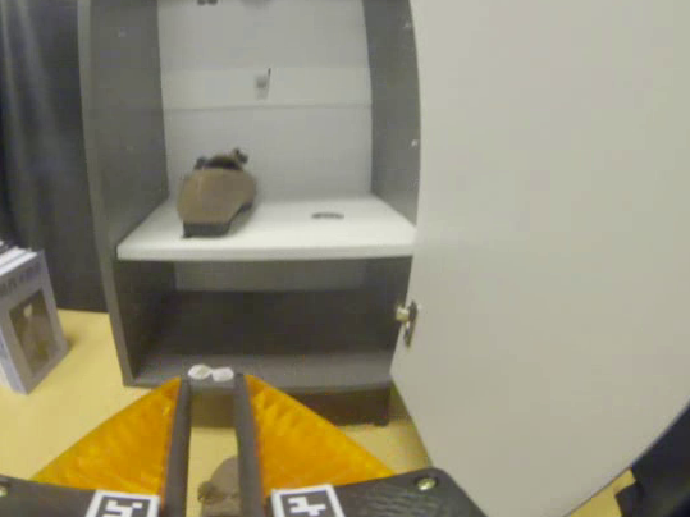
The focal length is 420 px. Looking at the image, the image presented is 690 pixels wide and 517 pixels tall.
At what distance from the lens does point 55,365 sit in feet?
1.904

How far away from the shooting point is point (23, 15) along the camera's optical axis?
0.563m

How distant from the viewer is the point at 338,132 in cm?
65.6

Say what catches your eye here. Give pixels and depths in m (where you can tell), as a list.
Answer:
- open cabinet (120, 123): 0.391 m
- door (572, 150)

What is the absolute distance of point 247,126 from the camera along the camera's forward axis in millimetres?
626

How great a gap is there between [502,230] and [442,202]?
0.341 ft

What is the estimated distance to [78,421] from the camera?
48.3cm

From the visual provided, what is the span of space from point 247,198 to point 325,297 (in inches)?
12.00

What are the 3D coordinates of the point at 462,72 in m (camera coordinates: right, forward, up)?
(0.111, 0.315, 0.171)

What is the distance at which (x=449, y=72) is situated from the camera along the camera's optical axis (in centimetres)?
33.7

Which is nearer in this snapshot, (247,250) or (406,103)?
(247,250)

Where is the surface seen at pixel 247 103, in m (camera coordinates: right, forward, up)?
(-0.144, 0.612, 0.284)

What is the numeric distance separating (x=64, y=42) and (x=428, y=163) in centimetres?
79.5

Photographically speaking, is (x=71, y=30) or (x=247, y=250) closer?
(x=247, y=250)

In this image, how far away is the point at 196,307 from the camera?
2.105 feet

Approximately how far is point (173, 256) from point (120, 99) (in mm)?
215

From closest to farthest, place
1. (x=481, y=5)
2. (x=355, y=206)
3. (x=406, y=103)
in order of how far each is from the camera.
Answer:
(x=481, y=5) → (x=406, y=103) → (x=355, y=206)

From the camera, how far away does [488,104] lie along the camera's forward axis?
0.291 metres
